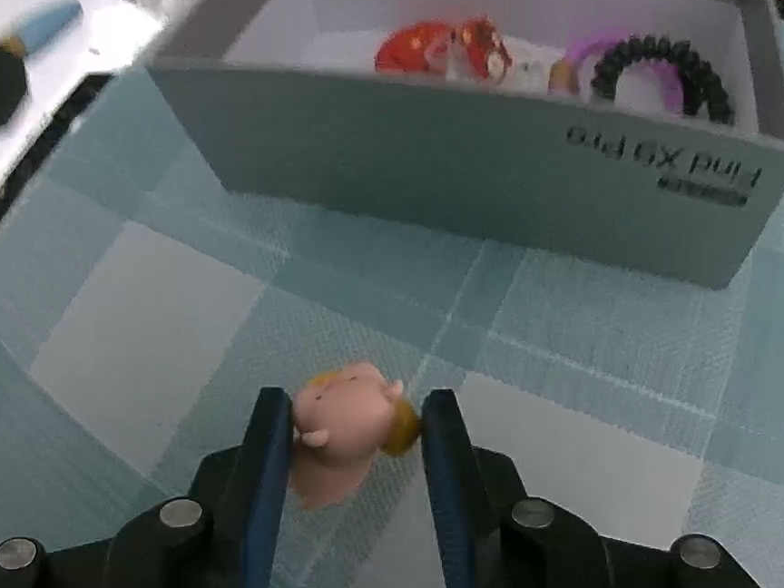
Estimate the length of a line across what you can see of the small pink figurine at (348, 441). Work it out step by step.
Real size ≈ 2.4 cm
Edge pixels: (319, 374), (364, 479)
Size in pixels = √((364 - 319)² + (479 - 374)²) = 114 px
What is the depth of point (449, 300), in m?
0.17
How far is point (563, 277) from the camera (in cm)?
15.8
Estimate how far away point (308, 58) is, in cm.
23.5
